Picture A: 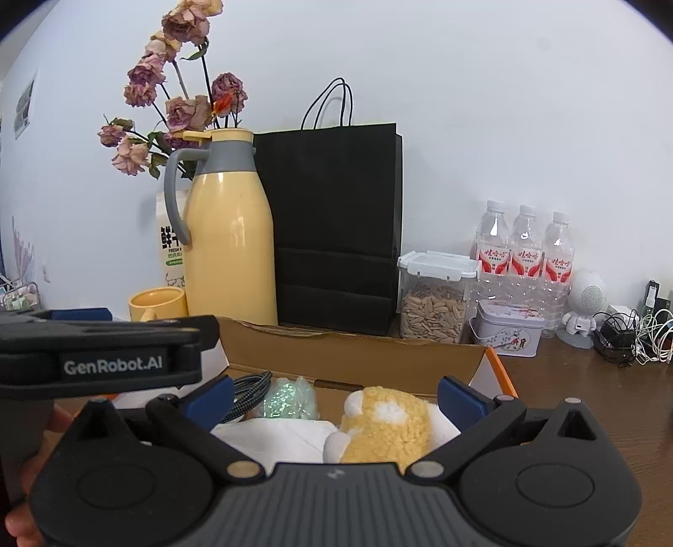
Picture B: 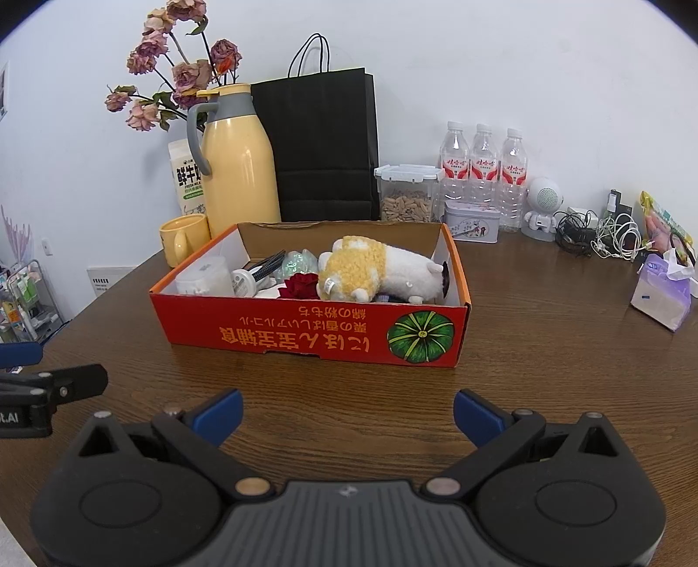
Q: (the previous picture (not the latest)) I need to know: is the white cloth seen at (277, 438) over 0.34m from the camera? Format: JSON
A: {"answer": false}
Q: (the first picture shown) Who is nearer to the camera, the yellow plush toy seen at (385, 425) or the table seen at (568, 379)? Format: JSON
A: {"answer": "yellow plush toy"}
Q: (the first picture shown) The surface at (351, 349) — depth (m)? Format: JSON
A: {"answer_m": 0.34}
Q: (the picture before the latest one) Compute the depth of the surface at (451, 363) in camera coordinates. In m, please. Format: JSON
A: {"answer_m": 0.32}
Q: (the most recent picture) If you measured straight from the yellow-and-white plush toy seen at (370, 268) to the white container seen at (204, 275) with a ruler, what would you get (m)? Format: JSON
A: {"answer_m": 0.17}
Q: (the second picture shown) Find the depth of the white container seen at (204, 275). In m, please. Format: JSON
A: {"answer_m": 0.31}
